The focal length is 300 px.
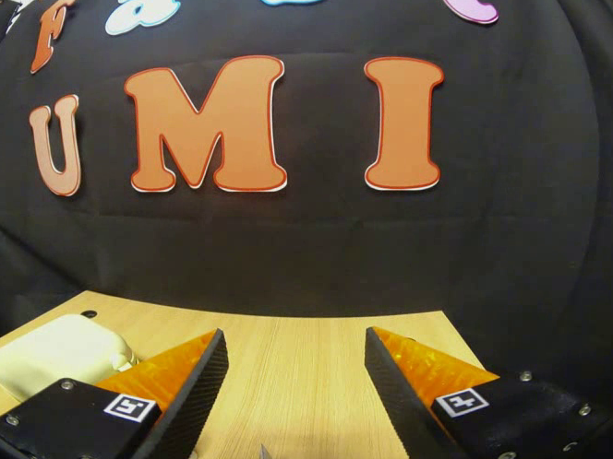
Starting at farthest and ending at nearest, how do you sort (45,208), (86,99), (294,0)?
(45,208)
(86,99)
(294,0)

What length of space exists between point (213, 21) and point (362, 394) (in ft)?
2.908

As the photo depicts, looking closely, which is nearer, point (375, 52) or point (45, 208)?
point (375, 52)

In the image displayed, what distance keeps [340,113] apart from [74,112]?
673 millimetres

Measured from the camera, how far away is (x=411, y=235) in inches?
24.78

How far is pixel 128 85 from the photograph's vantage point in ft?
1.675

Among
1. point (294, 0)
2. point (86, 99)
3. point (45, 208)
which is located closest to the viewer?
point (294, 0)

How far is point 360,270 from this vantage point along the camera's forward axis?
0.673 meters

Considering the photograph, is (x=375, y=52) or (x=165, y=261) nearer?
(x=375, y=52)

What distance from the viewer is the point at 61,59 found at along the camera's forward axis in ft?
1.583

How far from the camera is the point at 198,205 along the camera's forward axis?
627 mm

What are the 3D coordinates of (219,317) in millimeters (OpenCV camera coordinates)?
(-226, 270, 739)

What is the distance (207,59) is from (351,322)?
0.760 meters

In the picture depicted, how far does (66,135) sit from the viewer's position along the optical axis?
559 millimetres

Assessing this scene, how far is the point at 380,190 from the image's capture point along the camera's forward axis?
1.939 feet

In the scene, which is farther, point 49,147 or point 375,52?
point 49,147

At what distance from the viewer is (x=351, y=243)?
25.39 inches

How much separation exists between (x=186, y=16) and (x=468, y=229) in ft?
2.764

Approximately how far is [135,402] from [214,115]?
58.2 centimetres

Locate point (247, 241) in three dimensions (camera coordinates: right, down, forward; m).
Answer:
(-0.130, 0.033, 0.658)

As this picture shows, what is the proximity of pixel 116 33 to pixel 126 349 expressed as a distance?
31.49 inches

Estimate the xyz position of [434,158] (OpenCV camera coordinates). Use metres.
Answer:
(0.265, -0.160, 0.557)

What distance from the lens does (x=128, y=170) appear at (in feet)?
1.971
